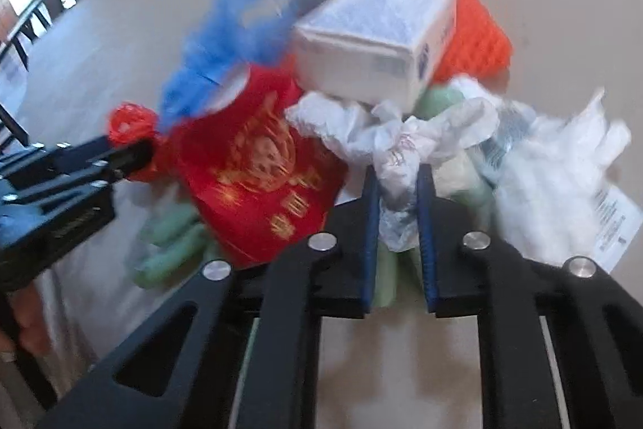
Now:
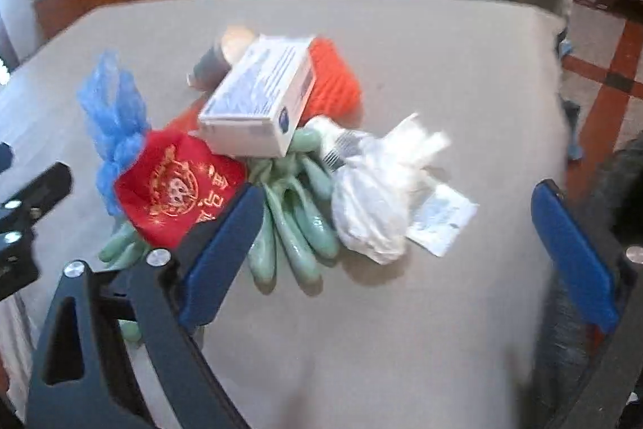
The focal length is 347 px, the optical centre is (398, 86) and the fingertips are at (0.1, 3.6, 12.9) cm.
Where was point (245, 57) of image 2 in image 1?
out of view
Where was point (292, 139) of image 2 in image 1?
[425, 95]
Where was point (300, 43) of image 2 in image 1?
out of view
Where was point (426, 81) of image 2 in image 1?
[574, 44]
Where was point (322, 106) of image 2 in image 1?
[467, 62]
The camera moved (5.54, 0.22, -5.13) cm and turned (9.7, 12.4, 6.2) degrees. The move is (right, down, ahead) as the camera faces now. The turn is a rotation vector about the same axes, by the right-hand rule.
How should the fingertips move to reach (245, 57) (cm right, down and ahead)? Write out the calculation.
Match in image 1: out of view, so can't triangulate
Estimated depth: about 26.2 cm
Right of the camera: about -12.5 cm
Down from the camera: about -2.4 cm
Offset = (right, down, depth) - fingertips = (-12.5, -2.4, 26.2) - (0.1, 3.6, 12.9) = (-12.6, -6.0, 13.3) cm
Would the fingertips close on that exact spot? no
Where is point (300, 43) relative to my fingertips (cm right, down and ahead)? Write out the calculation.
Match in image 1: out of view, so can't triangulate
Estimated depth: about 27.5 cm
Right of the camera: about -8.0 cm
Down from the camera: about -3.5 cm
Offset = (right, down, depth) - fingertips = (-8.0, -3.5, 27.5) - (0.1, 3.6, 12.9) = (-8.1, -7.1, 14.6) cm
Would the fingertips close on that exact spot? no
